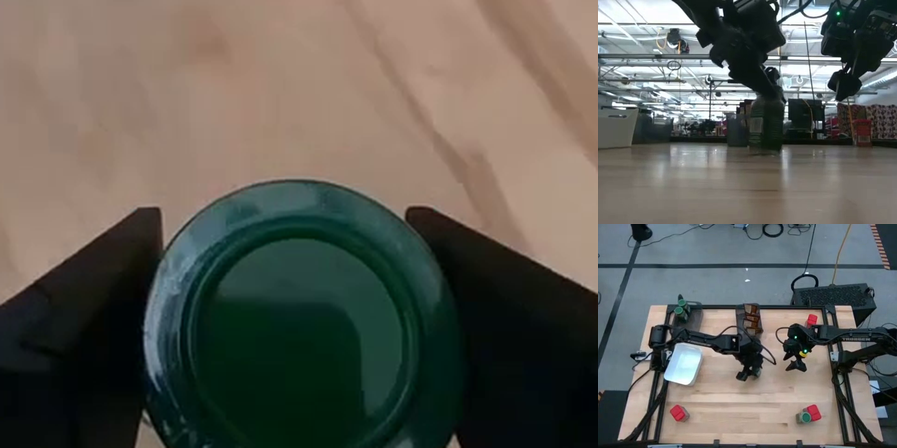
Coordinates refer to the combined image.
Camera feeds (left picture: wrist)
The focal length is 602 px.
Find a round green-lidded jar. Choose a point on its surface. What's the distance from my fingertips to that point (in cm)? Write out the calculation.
Where the fingertips would meet: at (286, 241), depth ~ 11.0 cm
Round green-lidded jar: at (300, 321), depth ~ 7.8 cm
Ahead = object depth - fingertip depth = 7.8 - 11.0 = -3.2 cm
Right of the fingertips ~ -0.1 cm
Down from the fingertips ~ 0.5 cm
Straight-line distance = sqrt(ahead**2 + right**2 + down**2) = sqrt((-3.2)**2 + (-0.1)**2 + 0.5**2) = 3.2 cm
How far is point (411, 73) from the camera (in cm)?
21.6
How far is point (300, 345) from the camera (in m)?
0.077
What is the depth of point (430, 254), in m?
0.082
